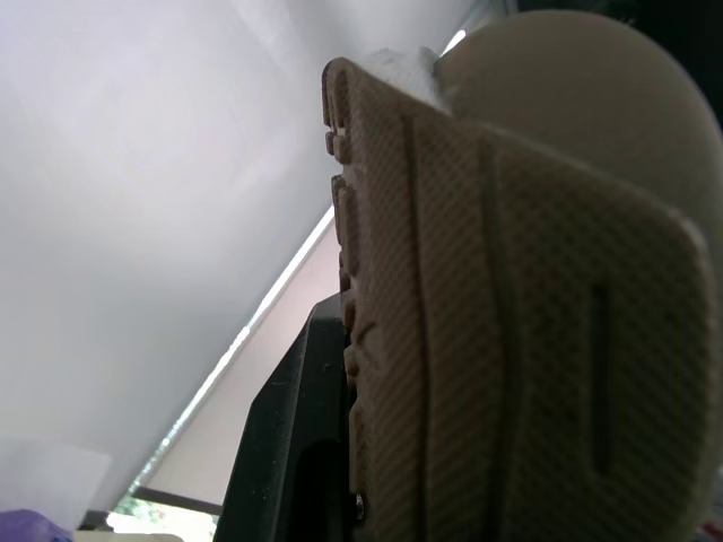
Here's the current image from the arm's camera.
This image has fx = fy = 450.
the held shoe near 508,317 distance to camera	5.6cm.
range to the spot at pixel 421,230	6.1cm.
the spot at pixel 325,390 camera depth	6.9cm.
the spot at pixel 423,342 depth value	6.1cm.
range the spot at pixel 325,390 to the held shoe near 508,317	3.0cm.
dist the spot at pixel 458,481 to the spot at pixel 287,424	2.6cm.
